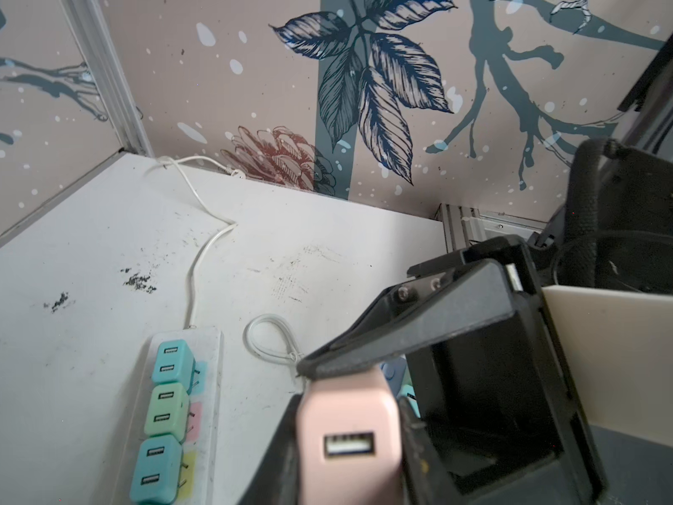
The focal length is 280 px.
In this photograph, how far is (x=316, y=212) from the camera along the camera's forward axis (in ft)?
1.906

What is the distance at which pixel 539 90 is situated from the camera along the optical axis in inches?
17.86

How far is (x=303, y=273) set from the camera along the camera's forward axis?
0.479 m

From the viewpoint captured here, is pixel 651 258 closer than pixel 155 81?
Yes

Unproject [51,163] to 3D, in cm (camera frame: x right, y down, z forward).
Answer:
(-51.6, -15.1, 53.9)

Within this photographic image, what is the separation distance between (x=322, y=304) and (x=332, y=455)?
1.217 feet

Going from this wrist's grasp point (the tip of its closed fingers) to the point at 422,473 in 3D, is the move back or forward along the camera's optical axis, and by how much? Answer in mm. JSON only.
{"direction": "back", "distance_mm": 32}

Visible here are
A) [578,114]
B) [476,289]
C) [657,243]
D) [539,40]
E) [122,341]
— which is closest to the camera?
[476,289]

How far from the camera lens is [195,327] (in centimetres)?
39.3

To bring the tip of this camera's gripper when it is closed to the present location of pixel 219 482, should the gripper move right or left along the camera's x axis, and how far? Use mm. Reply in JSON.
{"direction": "left", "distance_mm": 122}

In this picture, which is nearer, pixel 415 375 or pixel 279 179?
pixel 415 375

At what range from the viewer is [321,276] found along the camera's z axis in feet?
1.568

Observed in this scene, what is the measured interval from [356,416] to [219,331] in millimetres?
337

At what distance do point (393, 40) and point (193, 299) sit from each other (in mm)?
481

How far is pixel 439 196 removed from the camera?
635 millimetres

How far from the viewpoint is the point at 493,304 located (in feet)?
0.335

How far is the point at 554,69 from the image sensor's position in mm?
430

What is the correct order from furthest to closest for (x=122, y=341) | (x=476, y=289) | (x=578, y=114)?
(x=578, y=114), (x=122, y=341), (x=476, y=289)

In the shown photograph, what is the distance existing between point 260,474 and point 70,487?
14.27 inches

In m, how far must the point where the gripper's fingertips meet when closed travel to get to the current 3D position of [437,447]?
0.055

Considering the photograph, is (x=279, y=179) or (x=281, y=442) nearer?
(x=281, y=442)

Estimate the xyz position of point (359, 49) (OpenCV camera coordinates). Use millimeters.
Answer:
(39, -312, 458)

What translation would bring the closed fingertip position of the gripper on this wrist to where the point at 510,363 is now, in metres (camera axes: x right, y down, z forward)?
(0.065, -0.008, 0.015)

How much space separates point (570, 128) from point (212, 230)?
666 millimetres

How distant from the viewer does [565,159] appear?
52.6 centimetres

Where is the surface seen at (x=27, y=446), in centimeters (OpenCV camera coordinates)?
(-30.8, 18.2, 30.4)

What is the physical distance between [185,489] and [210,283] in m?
0.244
